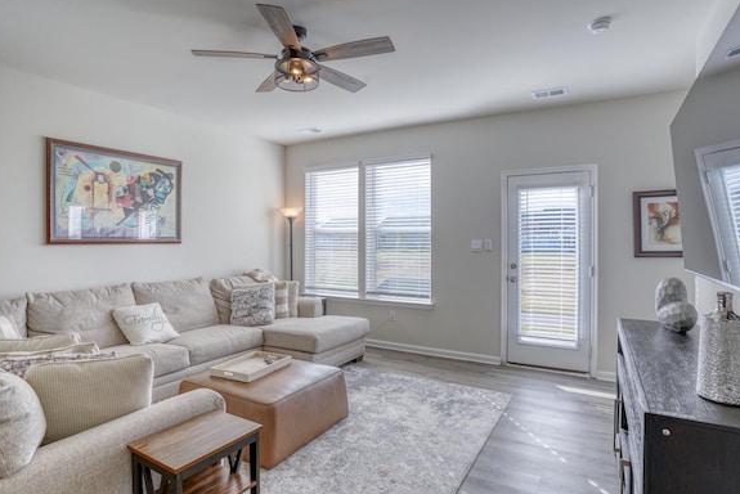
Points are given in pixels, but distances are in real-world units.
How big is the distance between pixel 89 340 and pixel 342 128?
3339mm

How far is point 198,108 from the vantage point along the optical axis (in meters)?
4.02

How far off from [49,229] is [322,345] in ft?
8.13

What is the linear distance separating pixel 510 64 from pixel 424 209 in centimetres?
193

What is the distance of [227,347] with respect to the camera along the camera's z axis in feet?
11.5

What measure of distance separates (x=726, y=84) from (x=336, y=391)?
102 inches

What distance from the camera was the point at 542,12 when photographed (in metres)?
2.38

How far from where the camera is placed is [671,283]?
2.31 metres

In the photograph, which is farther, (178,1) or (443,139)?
(443,139)

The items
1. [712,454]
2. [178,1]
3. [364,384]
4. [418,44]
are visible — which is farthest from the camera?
[364,384]

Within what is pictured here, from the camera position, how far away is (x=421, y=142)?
4.73 m

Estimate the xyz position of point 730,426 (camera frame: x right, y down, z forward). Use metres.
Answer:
(0.95, 0.47, 1.08)

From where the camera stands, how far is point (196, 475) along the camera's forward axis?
5.16 ft

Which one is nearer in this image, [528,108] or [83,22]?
[83,22]

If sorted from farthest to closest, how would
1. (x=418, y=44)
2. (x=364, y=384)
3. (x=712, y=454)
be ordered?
(x=364, y=384) → (x=418, y=44) → (x=712, y=454)

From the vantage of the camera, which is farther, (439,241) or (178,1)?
(439,241)

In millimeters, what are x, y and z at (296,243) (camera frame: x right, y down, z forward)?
(-1039, -41, 5618)

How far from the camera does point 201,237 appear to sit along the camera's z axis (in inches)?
177

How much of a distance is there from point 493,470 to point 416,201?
3069 mm

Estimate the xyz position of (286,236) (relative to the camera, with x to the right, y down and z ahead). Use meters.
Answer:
(-1.19, -0.15, 5.64)

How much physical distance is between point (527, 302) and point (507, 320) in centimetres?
28

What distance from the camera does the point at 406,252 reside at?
485 cm

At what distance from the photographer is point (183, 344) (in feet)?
10.8
